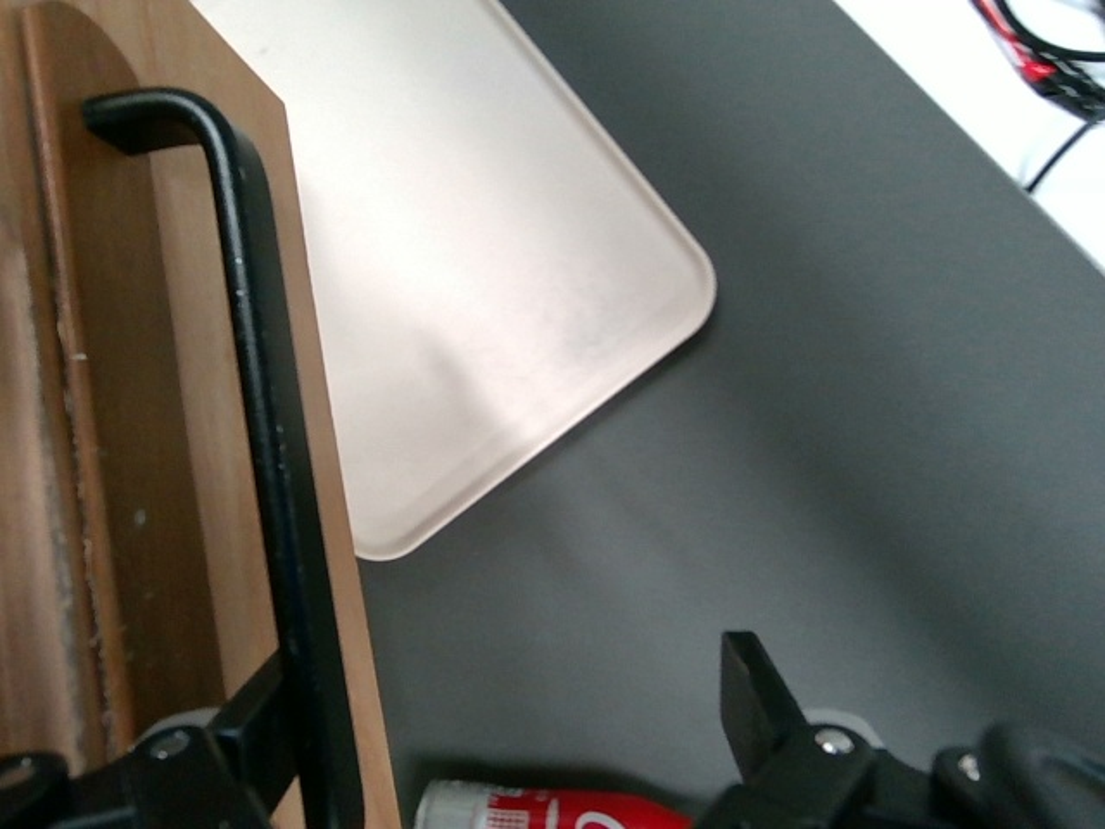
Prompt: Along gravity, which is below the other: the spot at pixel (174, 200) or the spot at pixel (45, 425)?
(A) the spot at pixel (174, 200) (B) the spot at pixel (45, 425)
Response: (A) the spot at pixel (174, 200)

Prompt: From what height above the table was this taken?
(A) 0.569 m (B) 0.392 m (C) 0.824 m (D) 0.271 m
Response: (B) 0.392 m

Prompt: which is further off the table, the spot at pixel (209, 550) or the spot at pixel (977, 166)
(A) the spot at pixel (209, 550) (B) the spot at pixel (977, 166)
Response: (A) the spot at pixel (209, 550)

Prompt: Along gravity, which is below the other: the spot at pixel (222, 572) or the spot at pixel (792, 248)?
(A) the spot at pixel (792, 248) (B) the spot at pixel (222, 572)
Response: (A) the spot at pixel (792, 248)

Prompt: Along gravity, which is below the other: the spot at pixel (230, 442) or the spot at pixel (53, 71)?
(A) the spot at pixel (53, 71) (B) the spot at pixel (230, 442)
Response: (B) the spot at pixel (230, 442)

